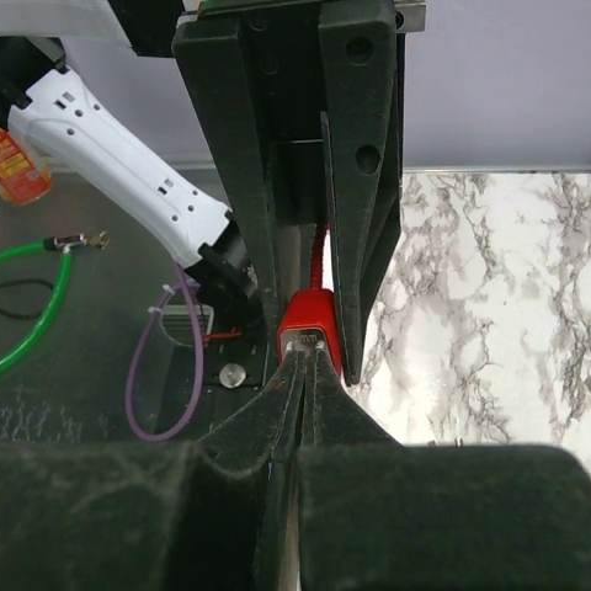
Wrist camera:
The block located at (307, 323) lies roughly 0.016 meters from the fingertips.
